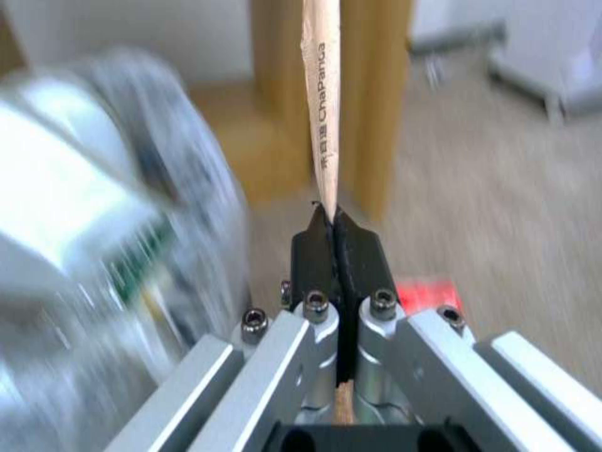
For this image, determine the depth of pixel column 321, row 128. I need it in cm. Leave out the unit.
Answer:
12
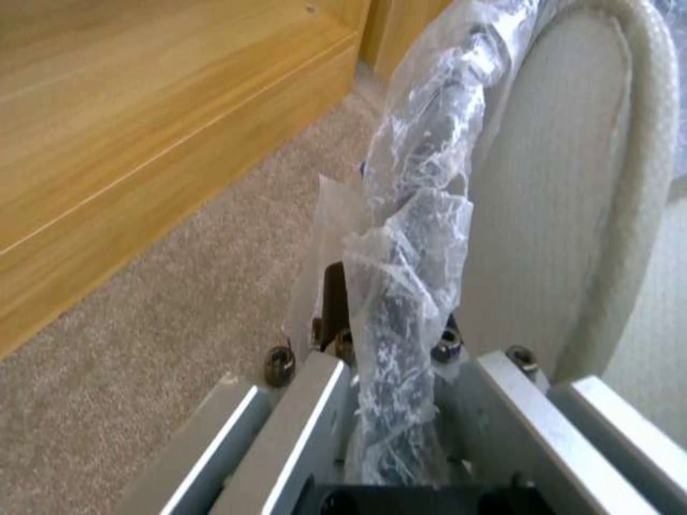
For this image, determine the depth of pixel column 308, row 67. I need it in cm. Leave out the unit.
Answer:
44
